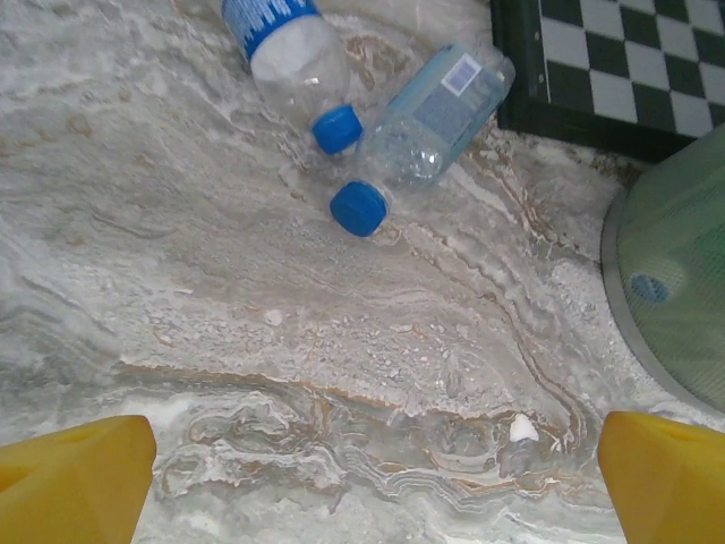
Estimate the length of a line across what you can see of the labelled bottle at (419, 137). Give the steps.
Actual span ≈ 5.2 cm
Edge pixels: (387, 107), (449, 165)
Span in the image = √((449 - 387)² + (165 - 107)²) = 85 px
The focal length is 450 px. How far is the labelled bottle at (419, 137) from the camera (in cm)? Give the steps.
Distance = focal length × actual span / span in the image = 450 × 5.2 / 85 = 27.5 cm
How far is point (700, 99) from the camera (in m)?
0.374
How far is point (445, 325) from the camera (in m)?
0.300
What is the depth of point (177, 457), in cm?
23.7
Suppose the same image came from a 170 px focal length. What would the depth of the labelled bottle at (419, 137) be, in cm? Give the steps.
Distance = focal length × actual span / span in the image = 170 × 5.2 / 85 = 10.4 cm
